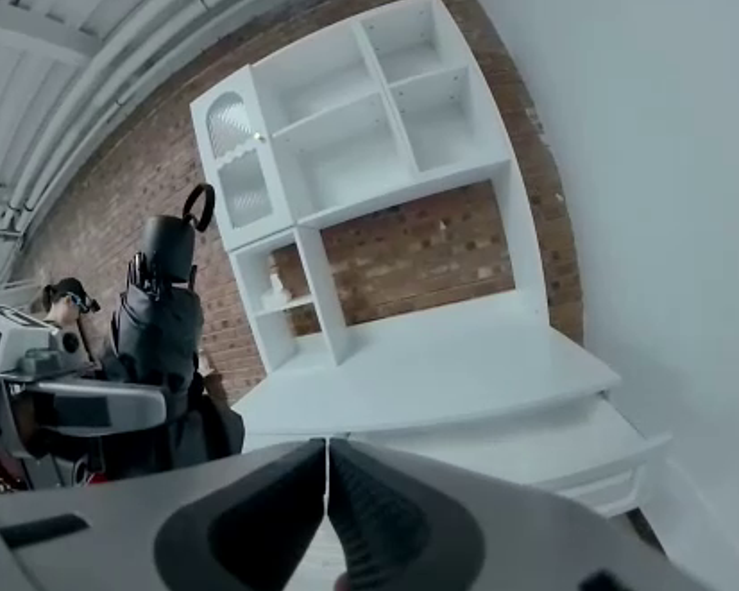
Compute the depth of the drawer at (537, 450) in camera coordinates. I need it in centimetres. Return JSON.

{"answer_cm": 49.2}

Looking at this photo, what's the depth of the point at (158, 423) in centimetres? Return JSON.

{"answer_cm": 12.9}

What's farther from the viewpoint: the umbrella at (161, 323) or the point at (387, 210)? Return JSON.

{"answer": "point at (387, 210)"}

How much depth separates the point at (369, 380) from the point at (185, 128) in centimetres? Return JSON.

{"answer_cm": 44.2}

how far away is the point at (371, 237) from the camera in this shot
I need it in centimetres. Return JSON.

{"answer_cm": 119.4}

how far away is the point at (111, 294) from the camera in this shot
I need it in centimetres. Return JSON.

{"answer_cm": 154.1}

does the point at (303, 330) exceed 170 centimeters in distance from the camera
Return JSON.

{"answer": false}

